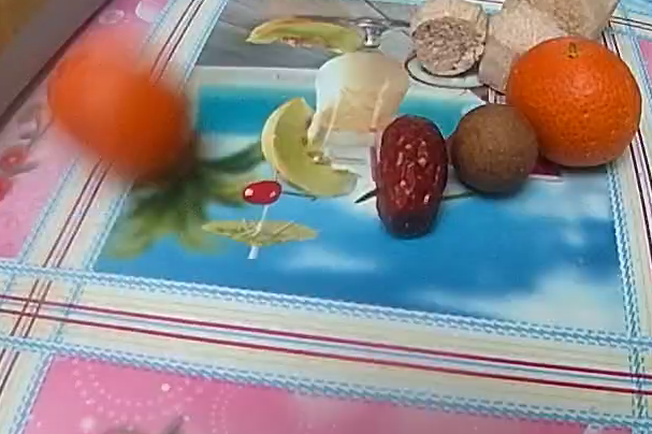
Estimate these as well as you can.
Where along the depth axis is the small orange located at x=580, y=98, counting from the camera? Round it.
around 15 centimeters

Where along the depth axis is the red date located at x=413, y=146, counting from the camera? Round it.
around 14 centimeters

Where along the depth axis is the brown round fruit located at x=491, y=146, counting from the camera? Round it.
around 14 centimeters

